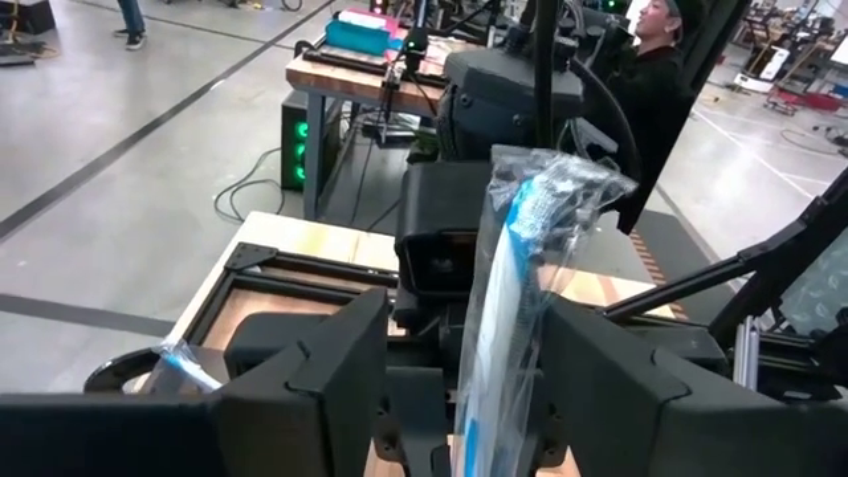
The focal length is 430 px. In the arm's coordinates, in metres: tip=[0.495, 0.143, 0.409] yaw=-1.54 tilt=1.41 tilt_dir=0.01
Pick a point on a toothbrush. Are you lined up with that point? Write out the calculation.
Toothbrush: pixel (510, 265)
Where the gripper would land if it went straight down: (466, 316)
Offset right in the picture: about 0.006 m
Offset up in the picture: about -0.006 m (measured parallel to the ground, though from here the point appears above the landing spot)
Picture right, in the arm's axes = (cos(yaw), sin(yaw)) = (cos(-1.54), sin(-1.54)) = (0.031, -1.000)
Picture up, in the arm's axes = (-sin(yaw), cos(yaw)) = (1.000, 0.031)
Move = offset right * picture right + offset up * picture up = 0.006 * (0.031, -1.000) + (-0.006) * (1.000, 0.031) = (-0.006, -0.006) m
New position = tip + move = (0.495, 0.143) + (-0.006, -0.006) = (0.489, 0.137) m
Length of the move = sqrt((-0.006)^2 + (-0.006)^2) = 0.008 m
Lined up (within 0.02 m)? 0.008 < 0.02, so yes
